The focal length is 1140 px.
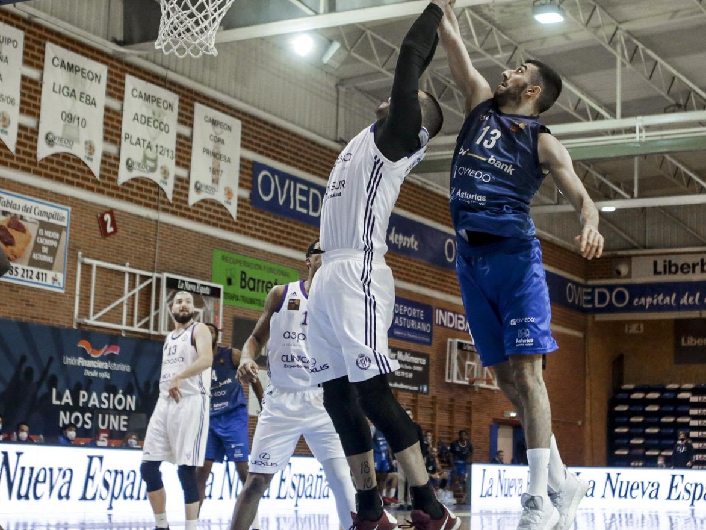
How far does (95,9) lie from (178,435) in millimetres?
11675

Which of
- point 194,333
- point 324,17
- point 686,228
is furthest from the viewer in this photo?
point 686,228

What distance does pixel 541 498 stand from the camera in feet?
17.9

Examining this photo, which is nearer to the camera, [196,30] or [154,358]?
[196,30]

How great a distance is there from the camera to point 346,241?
5.44 metres

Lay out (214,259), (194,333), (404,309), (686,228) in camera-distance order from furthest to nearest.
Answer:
1. (686,228)
2. (404,309)
3. (214,259)
4. (194,333)

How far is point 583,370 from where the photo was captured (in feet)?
117

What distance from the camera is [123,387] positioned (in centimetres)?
1907

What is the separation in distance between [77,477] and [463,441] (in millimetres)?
13673

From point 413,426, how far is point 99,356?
46.5ft

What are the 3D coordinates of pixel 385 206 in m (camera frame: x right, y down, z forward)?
(0.16, -0.28, 5.53)

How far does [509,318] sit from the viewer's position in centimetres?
545

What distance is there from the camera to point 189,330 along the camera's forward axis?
32.1 feet

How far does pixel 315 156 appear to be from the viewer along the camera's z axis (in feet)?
79.8

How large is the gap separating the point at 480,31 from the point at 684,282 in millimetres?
14981

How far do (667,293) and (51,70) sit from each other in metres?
22.7

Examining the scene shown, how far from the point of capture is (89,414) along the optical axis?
60.2 ft

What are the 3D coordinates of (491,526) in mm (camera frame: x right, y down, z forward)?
(1859, 3523, 15460)

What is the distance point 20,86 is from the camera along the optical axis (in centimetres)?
1772

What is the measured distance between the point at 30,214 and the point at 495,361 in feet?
44.1

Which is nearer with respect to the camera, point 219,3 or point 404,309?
point 219,3

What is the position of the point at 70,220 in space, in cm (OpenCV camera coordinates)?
(-466, -74, 1860)

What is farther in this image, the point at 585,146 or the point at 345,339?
the point at 585,146
